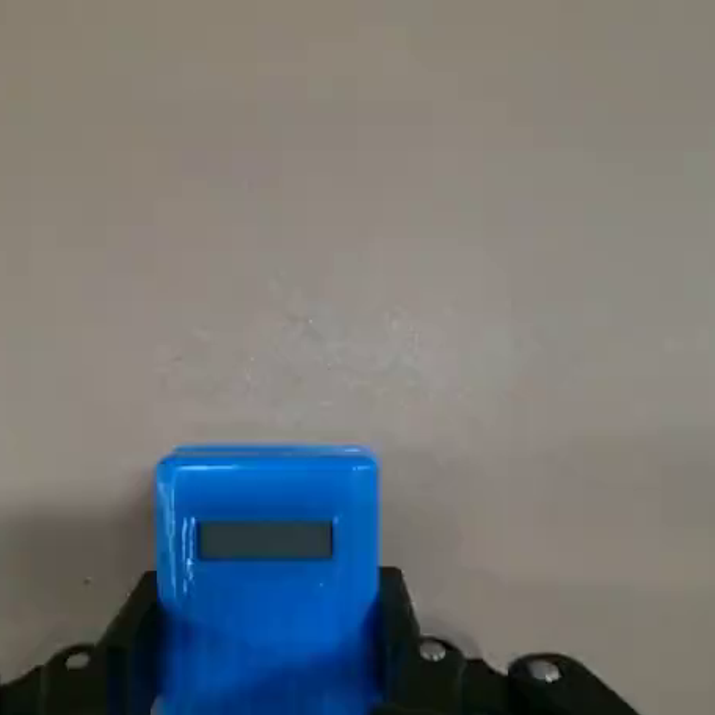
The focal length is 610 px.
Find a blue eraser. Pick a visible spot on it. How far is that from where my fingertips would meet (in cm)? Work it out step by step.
Where the fingertips would meet: at (276, 591), depth ≈ 15.6 cm
Blue eraser: at (264, 551), depth ≈ 13.2 cm
Forward = object depth − fingertip depth = 13.2 − 15.6 = -2.4 cm
Right of the fingertips ≈ -0.1 cm
Down from the fingertips ≈ -1.7 cm
Straight-line distance = √(forward² + right² + down²) = √((-2.4)² + (-0.1)² + (-1.7)²) = 2.9 cm
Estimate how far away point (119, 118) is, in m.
0.183
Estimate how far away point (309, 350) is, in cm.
17.9
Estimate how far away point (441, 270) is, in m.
0.185
